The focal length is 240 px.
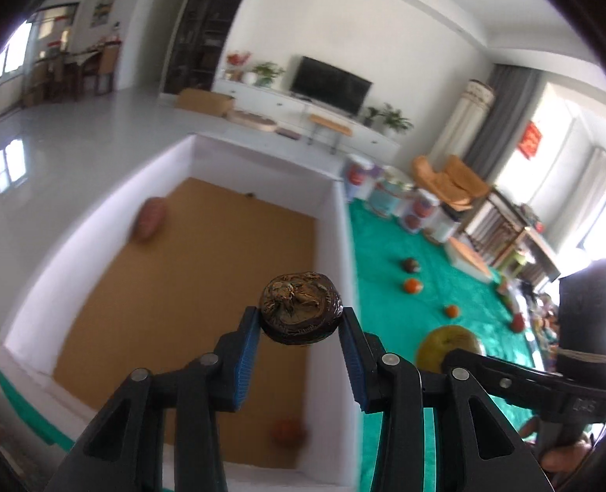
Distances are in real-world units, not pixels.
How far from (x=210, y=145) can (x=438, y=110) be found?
311.6cm

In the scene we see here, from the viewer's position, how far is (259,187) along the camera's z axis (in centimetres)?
45.5

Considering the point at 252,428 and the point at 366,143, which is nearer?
the point at 252,428

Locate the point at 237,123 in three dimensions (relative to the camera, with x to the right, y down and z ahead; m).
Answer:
(-0.702, -1.325, 2.281)

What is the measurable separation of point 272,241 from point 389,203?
350 millimetres

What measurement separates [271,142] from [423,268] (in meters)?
2.023

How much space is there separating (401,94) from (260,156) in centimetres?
283.9

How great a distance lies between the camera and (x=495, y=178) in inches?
75.98

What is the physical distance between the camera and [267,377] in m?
0.238

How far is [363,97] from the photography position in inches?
94.89

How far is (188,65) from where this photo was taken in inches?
83.76

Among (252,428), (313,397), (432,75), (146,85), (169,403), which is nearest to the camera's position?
(169,403)

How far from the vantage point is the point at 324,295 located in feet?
0.394

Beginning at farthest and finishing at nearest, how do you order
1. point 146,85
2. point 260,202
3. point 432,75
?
point 146,85
point 432,75
point 260,202

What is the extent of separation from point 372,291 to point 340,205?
0.164 meters

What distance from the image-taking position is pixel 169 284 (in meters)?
0.271

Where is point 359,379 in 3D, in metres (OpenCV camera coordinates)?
(0.023, 0.052, 0.083)

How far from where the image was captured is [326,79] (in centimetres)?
232.8

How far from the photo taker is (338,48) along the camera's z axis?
6.796ft

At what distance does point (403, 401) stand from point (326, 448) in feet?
0.481

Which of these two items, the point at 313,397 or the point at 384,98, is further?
the point at 384,98

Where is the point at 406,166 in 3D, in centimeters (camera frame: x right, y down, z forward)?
(136.3, -105.3, 285.4)

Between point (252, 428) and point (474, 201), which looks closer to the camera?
point (252, 428)
